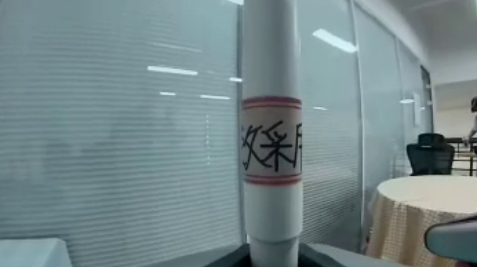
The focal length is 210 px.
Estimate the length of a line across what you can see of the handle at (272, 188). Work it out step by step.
True size ≈ 2.4 cm
Opposite edges: (244, 191), (302, 186)
Apparent size = √((302 - 244)² + (191 - 186)²) = 58 px
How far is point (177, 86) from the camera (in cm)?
79.8
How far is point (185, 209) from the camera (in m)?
0.823
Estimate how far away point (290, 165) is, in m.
0.080
